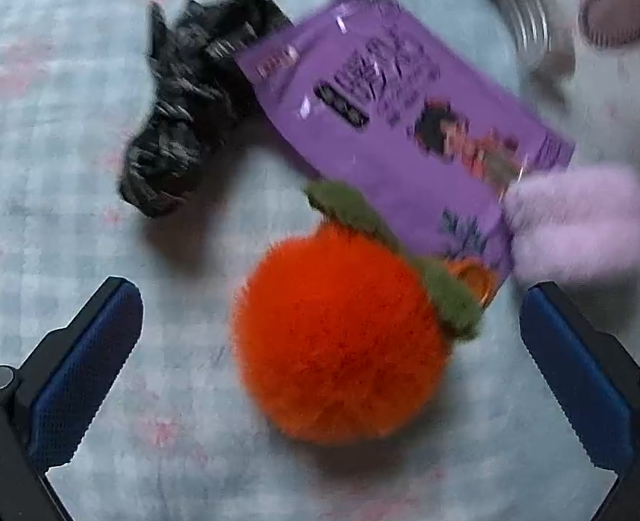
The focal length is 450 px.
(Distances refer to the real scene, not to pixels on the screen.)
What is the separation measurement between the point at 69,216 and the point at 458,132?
6.79 inches

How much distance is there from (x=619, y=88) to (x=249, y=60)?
0.22 m

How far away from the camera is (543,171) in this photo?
19.5 cm

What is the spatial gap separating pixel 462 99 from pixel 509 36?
0.06 meters

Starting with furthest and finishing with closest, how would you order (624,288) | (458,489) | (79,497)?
(624,288)
(458,489)
(79,497)

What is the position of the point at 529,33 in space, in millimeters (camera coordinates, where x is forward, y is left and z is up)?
(210, -119, 122)

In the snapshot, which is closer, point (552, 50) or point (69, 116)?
point (69, 116)

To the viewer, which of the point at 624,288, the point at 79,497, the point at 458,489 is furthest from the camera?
the point at 624,288

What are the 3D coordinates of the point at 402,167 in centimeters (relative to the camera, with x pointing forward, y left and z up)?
(18.3, -3.4, 3.8)

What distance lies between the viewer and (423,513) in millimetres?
158

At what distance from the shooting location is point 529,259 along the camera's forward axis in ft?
0.56

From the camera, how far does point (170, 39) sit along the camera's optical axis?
163 mm

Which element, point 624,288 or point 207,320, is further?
point 624,288

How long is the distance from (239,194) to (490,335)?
4.62 inches

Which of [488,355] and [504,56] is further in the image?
[504,56]

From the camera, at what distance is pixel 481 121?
19.5 centimetres

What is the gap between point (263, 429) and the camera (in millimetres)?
157

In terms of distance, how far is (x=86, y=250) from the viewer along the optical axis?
163mm

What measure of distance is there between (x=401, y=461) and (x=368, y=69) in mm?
168

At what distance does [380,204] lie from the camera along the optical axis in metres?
0.18

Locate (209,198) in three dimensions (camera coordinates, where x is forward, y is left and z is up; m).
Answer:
(0.174, 0.043, 0.023)

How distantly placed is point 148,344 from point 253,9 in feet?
0.47

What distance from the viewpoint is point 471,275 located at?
0.588 ft
